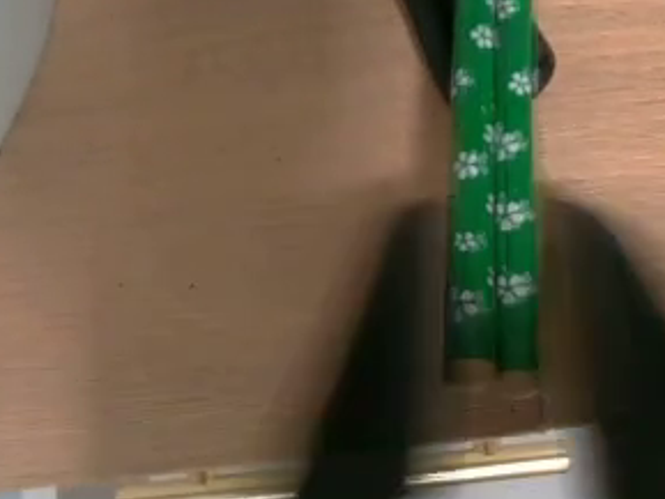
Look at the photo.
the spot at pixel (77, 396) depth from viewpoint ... 14.9 cm.
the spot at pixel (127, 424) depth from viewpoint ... 14.7 cm.
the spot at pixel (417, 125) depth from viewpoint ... 16.1 cm.
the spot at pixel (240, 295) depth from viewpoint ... 15.2 cm.
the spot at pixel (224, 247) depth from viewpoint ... 15.6 cm.
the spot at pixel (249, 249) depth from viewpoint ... 15.5 cm.
